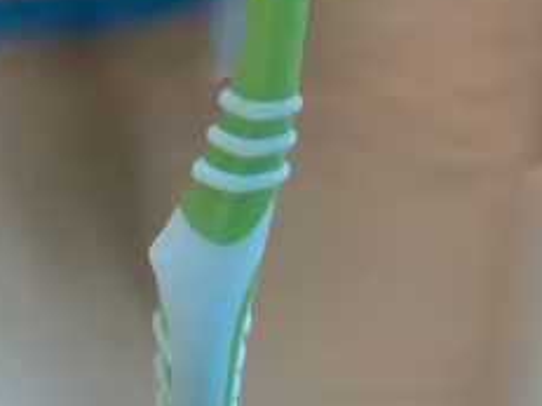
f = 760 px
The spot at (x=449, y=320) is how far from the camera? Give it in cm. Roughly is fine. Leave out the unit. 26
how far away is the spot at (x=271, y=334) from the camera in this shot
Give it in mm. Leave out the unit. 246
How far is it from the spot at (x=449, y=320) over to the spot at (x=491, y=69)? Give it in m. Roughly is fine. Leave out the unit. 0.09
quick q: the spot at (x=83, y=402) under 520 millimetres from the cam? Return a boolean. true
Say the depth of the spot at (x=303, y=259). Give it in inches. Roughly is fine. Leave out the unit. 10
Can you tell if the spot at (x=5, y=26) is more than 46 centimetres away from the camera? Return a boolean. false
